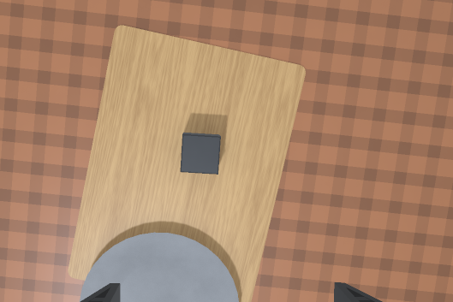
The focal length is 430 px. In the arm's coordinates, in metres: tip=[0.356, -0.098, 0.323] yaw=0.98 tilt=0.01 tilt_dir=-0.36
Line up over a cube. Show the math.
Cube: pixel (200, 153)
Going straight down, the gripper lands at: (207, 172)
Offset right in the image ≈ -0.008 m
Offset up in the image ≈ 0.025 m
Image right, in the arm's axes = (cos(yaw), sin(yaw)) = (cos(0.98), sin(0.98)) = (0.557, 0.830)
Image up, in the arm's axes = (-sin(yaw), cos(yaw)) = (-0.830, 0.557)
Move = offset right × image right + offset up × image up = -0.008 × (0.557, 0.830) + 0.025 × (-0.830, 0.557) = (-0.025, 0.007) m
New position = tip + move = (0.356, -0.098) + (-0.025, 0.007) = (0.331, -0.091) m
Distance to move = √((-0.025)² + 0.007²) = 0.026 m
Already lined up (within 0.02 m)? 0.026 ≥ 0.02, so no
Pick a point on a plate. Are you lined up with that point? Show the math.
Plate: pixel (167, 292)
Going straight down, the gripper lands at: (207, 172)
Offset right in the image ≈ -0.045 m
Offset up in the image ≈ -0.135 m
Image right, in the arm's axes = (cos(yaw), sin(yaw)) = (cos(0.98), sin(0.98)) = (0.557, 0.830)
Image up, in the arm's axes = (-sin(yaw), cos(yaw)) = (-0.830, 0.557)
Move = offset right × image right + offset up × image up = -0.045 × (0.557, 0.830) + (-0.135) × (-0.830, 0.557) = (0.087, -0.113) m
New position = tip + move = (0.356, -0.098) + (0.087, -0.113) = (0.443, -0.211) m
Distance to move = √(0.087² + (-0.113)²) = 0.143 m
Lined up (within 0.02 m)? 0.143 ≥ 0.02, so no
